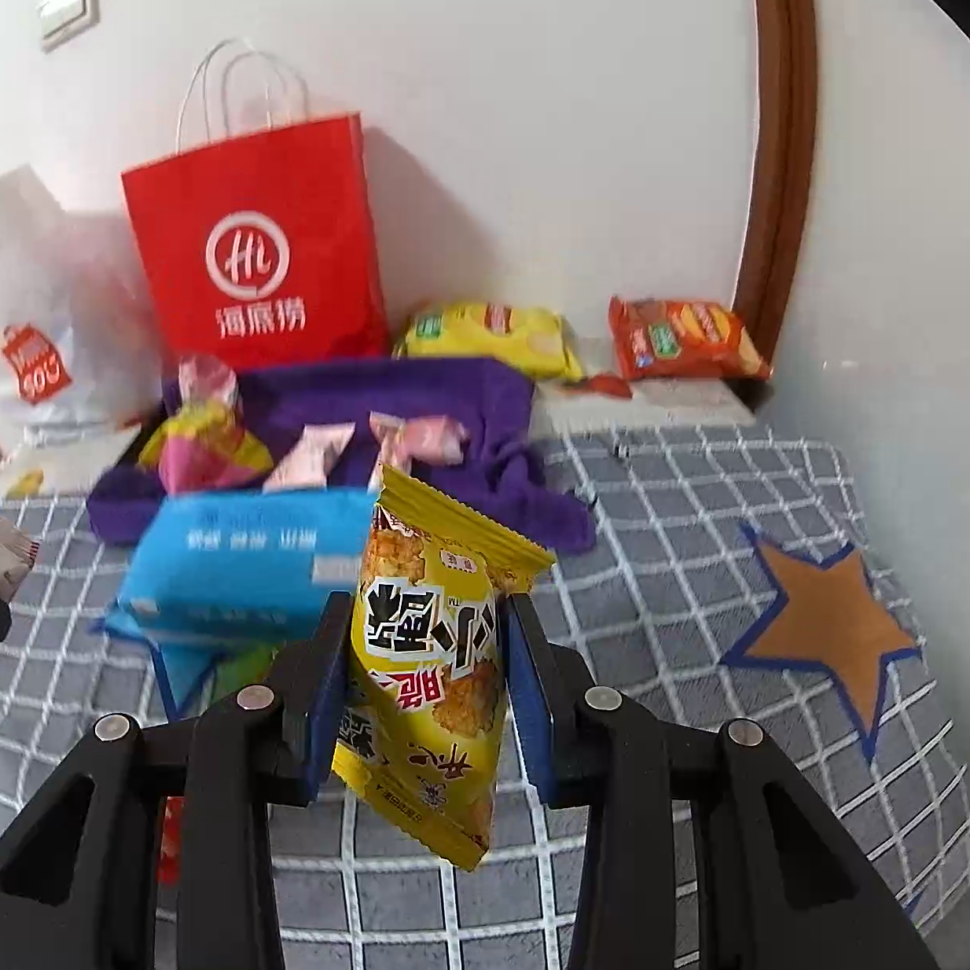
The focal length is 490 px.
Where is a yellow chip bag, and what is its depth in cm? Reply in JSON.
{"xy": [421, 723], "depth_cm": 9.1}
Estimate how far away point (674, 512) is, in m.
0.318
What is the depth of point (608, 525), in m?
0.311
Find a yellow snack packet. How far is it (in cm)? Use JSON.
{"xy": [522, 336], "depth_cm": 47.1}
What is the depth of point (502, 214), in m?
0.461
